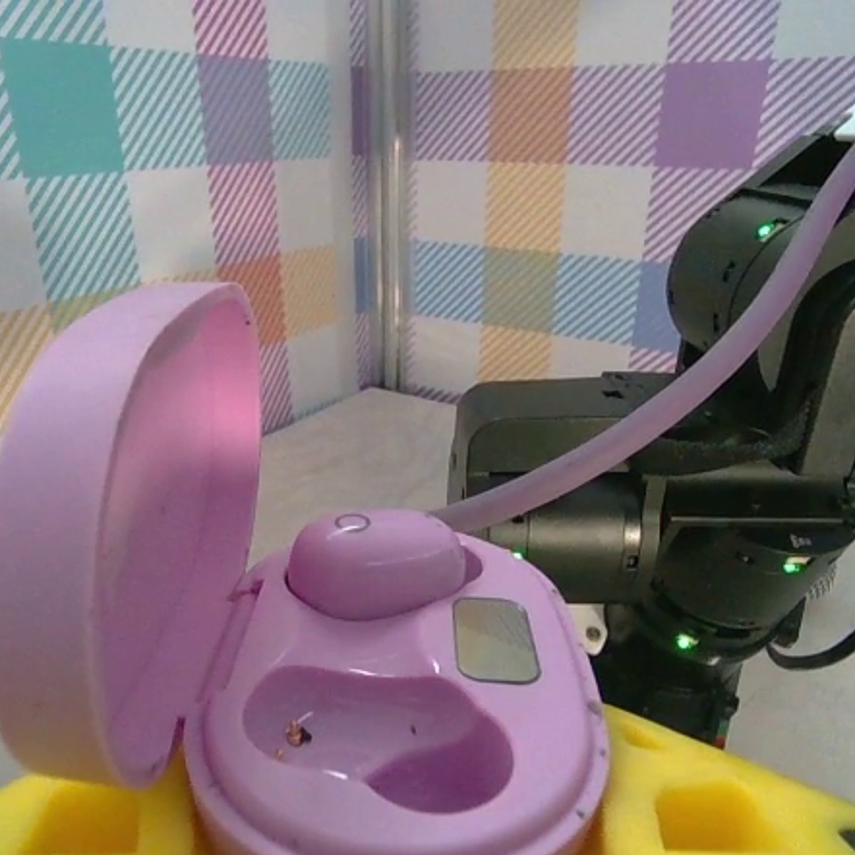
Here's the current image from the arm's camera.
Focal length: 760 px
the lilac earbud size along longest axis ... 0.8 inches.
camera proximity the lilac earbud vs the lid ... The lid.
camera depth of the lilac charging case ... 2.7 inches.
